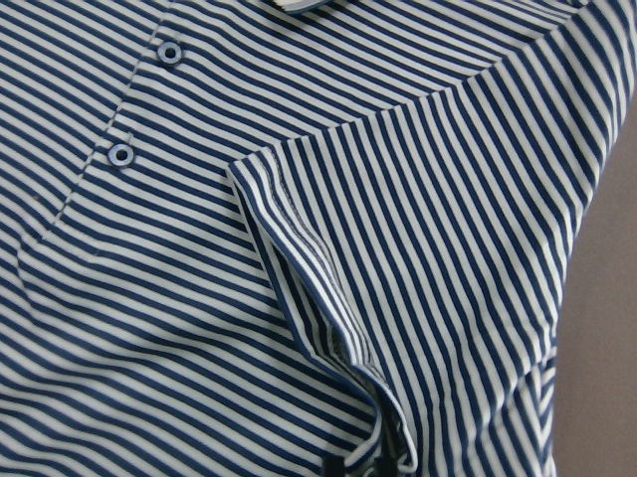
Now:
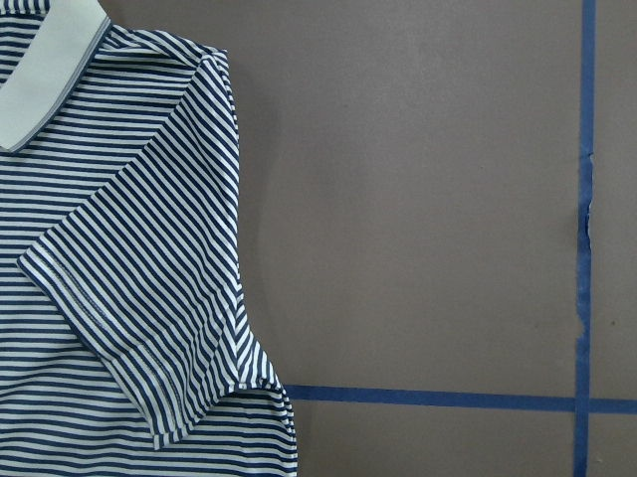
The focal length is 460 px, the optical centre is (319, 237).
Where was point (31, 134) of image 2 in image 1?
[320, 1]
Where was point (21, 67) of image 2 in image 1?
out of view
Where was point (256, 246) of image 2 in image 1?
[583, 287]
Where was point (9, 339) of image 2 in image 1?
[168, 277]
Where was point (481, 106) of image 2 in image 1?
out of view
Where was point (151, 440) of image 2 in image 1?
out of view
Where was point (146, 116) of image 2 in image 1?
[481, 40]
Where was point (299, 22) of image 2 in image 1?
out of view
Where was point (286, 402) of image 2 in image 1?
out of view
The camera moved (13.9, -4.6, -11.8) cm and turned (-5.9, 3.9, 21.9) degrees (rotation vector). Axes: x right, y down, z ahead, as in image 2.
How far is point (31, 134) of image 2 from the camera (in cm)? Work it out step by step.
In image 1: (320, 1)
Lens distortion: small
Without the rotation = (320, 1) rotated by (5.9, -3.9, -21.9) degrees = (185, -39)
Parallax in y = -39 − 134 = -173 px
Pixels from centre = -39 − 237 = -276 px
Depth = (focal length × move down − pixels from centre × move ahead) ÷ parallax = (460 × (-4.6) − (-276) × (-11.8)) ÷ (-173) = (-2116 − 3256.8) ÷ (-173) = -5372.8 ÷ (-173) = 31.1 cm
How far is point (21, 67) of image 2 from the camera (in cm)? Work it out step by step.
In image 1: out of view, so can't triangulate
Depth by eye ≈ 31.6 cm
